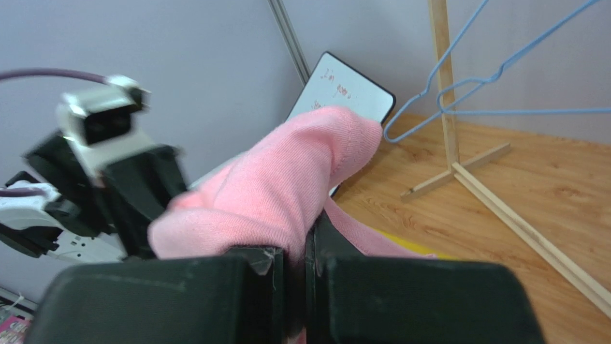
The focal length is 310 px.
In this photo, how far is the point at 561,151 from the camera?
2.190ft

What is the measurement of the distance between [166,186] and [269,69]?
84.8 centimetres

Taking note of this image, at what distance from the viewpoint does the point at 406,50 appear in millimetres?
794

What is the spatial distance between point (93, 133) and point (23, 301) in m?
0.79

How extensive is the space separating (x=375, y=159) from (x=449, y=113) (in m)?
0.28

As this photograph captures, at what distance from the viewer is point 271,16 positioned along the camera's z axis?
980mm

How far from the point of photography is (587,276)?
455mm

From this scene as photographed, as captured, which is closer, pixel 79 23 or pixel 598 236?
pixel 598 236

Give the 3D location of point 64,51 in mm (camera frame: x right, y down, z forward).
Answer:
(-529, -265, 665)

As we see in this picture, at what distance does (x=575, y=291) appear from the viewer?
0.49m

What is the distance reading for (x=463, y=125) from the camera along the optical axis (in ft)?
2.70

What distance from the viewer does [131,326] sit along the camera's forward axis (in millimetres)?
30

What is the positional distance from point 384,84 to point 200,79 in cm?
53.7

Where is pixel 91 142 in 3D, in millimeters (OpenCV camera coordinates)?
(-178, -25, 253)

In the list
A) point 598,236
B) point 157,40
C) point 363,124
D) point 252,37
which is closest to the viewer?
point 363,124

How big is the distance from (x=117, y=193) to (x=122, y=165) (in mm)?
24

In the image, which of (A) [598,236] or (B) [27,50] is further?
(B) [27,50]

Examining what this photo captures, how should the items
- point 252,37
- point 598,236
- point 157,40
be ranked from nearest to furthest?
point 598,236 → point 157,40 → point 252,37

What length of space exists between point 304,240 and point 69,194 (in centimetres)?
33.4

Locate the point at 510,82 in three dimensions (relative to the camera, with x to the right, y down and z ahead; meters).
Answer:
(0.447, -0.196, 0.680)

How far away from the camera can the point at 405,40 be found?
30.55 inches

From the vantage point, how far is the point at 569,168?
633mm
